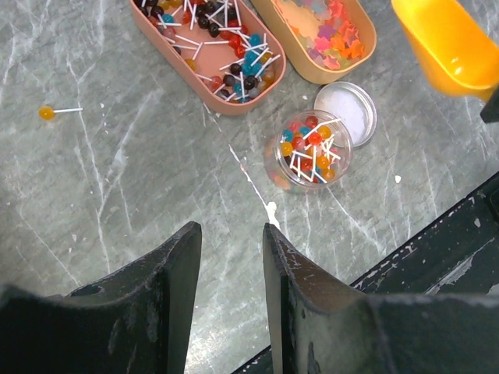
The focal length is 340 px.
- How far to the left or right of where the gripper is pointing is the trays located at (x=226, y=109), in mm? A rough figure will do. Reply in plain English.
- Maybe 16 millimeters left.
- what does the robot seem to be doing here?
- It looks like it's sorting or moving lollipops between a bin and a clear jar.
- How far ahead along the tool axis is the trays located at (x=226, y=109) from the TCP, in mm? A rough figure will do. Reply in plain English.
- 225 millimeters or so.
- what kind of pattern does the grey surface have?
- It has a marble-like pattern with thin white veins.
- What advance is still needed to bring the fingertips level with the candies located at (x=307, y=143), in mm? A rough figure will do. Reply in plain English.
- 184 millimeters.
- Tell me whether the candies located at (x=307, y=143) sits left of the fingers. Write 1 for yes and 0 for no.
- 0
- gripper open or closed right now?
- Open
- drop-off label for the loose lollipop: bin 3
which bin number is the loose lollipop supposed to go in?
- bin 3
